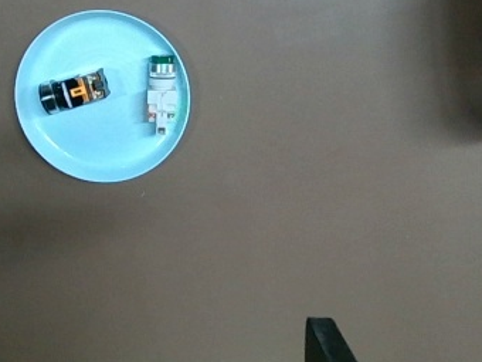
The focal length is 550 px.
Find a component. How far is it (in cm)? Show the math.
Position in the image: (58, 95)
Opposite edges: (40, 100), (107, 83)
Size in the image = sqrt((107 - 40)**2 + (100 - 83)**2) = 69 px
Physical size ~ 7.3 cm
Distance from the camera = focal length * physical size / size in the image = 550 * 7.3 / 69 = 58.2 cm
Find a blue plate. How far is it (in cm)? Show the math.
Position in the image: (102, 139)
Opposite edges: (14, 95), (189, 95)
Size in the image = 189 - 14 = 175 px
Physical size ~ 18.5 cm
Distance from the camera = focal length * physical size / size in the image = 550 * 18.5 / 175 = 58.1 cm
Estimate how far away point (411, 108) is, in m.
0.60
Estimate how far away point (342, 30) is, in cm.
58.1
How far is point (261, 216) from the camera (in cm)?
62.9
